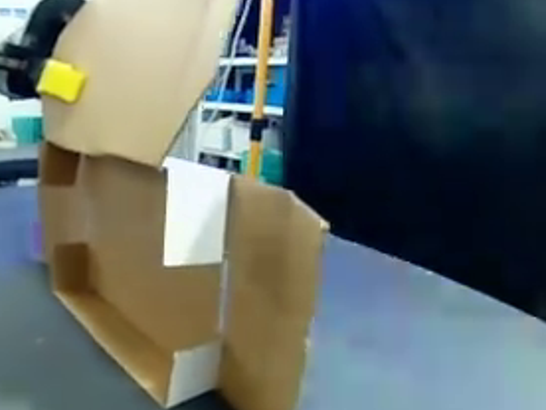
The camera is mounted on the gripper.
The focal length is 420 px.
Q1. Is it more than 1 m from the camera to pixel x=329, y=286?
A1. Nope

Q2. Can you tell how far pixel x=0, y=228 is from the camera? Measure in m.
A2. 0.500 m

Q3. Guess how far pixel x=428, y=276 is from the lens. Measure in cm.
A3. 57.8 cm

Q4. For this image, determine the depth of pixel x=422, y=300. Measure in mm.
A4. 479 mm

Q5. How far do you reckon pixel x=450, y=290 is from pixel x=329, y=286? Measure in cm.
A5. 19.5 cm

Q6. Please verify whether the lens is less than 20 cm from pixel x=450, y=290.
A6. Nope

